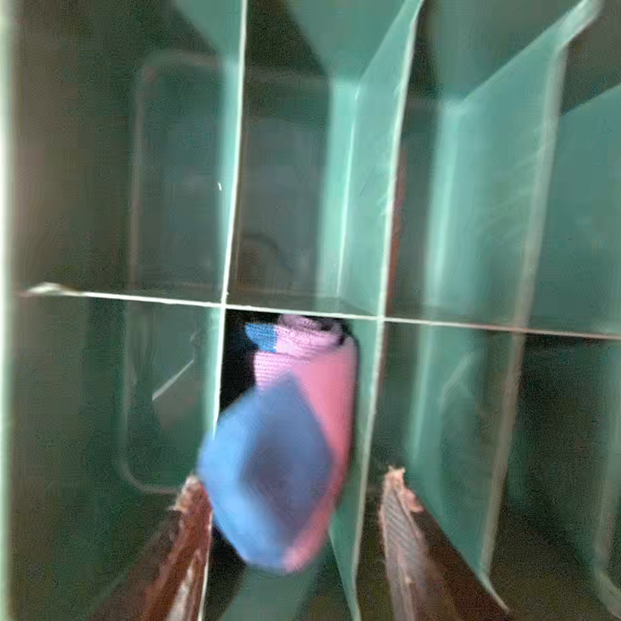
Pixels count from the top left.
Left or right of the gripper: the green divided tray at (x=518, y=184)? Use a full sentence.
Compared with the jaws, the green divided tray at (x=518, y=184) is off to the right.
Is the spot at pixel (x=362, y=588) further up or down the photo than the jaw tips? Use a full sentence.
In the photo, the spot at pixel (x=362, y=588) appears further down.
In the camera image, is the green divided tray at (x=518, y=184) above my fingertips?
Yes.
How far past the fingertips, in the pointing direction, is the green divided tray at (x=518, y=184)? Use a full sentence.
In the pointing direction, the distance still to close between the jaws and the green divided tray at (x=518, y=184) is 92 mm.
